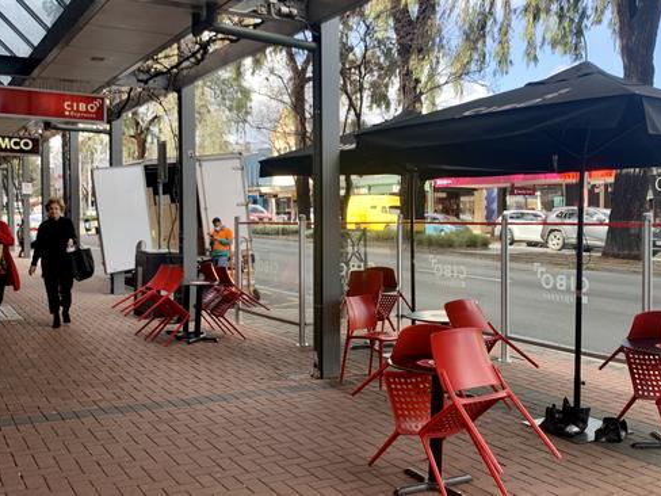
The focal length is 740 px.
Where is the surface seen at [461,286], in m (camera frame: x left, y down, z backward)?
(-1.58, 0.47, -8.86)

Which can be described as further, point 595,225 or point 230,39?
point 230,39

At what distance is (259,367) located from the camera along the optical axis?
26.0ft

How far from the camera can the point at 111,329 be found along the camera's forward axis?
1044 centimetres

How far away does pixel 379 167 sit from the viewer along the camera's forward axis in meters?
8.68

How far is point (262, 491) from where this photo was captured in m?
4.38

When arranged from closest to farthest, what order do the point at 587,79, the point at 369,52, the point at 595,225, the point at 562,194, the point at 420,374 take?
the point at 420,374 < the point at 587,79 < the point at 595,225 < the point at 369,52 < the point at 562,194

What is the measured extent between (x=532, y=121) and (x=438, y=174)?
4.85 m

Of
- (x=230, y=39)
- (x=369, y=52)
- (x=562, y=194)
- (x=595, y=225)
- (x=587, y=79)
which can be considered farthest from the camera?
(x=562, y=194)

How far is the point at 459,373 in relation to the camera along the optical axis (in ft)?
13.6

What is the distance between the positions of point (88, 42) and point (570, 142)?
5864mm

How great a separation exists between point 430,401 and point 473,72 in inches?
502

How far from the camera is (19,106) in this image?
985 cm

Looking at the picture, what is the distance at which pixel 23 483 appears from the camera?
15.0 ft

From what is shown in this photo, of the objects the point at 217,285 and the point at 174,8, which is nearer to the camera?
the point at 174,8

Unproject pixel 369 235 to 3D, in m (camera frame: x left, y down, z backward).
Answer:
(-0.53, -0.18, -10.12)

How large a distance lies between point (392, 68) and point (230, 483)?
12091 mm

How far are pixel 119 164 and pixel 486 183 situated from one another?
2572 cm

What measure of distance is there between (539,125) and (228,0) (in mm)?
3593

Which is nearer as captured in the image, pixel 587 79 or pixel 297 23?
pixel 587 79

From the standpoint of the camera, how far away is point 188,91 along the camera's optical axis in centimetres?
1097

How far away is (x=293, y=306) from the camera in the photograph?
38.5ft

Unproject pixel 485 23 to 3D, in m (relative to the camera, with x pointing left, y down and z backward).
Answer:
(-3.40, -4.91, -16.06)
